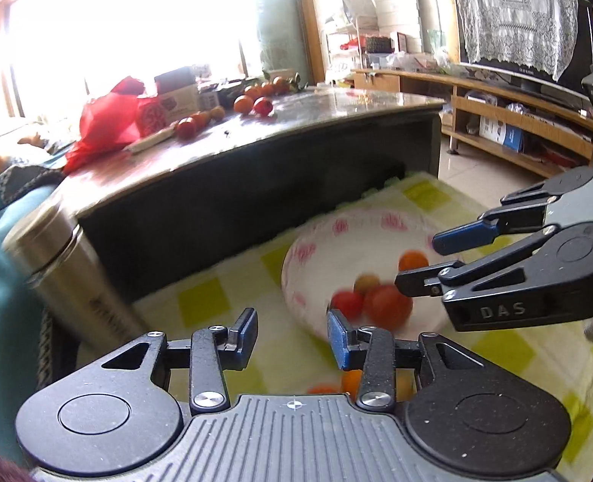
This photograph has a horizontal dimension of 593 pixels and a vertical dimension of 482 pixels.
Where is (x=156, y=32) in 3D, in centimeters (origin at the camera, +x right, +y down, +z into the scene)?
(-118.2, -179.0, 170.7)

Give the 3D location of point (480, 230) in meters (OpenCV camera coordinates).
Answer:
(0.120, -0.008, 0.157)

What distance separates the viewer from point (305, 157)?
0.322m

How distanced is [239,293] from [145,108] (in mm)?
419

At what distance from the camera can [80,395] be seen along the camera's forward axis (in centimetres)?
5.0

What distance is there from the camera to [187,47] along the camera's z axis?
192.0cm

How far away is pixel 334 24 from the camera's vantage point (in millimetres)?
1696

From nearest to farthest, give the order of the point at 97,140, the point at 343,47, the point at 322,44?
the point at 97,140, the point at 343,47, the point at 322,44

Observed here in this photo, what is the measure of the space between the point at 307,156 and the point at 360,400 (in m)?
0.297

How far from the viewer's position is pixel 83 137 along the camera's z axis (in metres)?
0.415

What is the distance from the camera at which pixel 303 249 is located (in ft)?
0.998

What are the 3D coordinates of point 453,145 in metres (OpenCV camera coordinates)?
(0.774, -0.475, 1.193)

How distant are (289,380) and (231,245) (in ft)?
0.587

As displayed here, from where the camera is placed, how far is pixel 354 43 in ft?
5.409

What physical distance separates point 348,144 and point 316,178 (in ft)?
0.201

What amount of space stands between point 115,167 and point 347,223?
1.065ft

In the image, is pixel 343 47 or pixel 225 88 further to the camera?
pixel 343 47

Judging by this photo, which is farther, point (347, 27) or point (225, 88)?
point (347, 27)

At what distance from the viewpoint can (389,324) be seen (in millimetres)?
217

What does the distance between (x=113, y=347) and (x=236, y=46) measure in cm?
271.8

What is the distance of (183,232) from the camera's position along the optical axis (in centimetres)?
29.7

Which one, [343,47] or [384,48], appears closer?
[384,48]

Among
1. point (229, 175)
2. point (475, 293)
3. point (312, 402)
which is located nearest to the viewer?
point (312, 402)
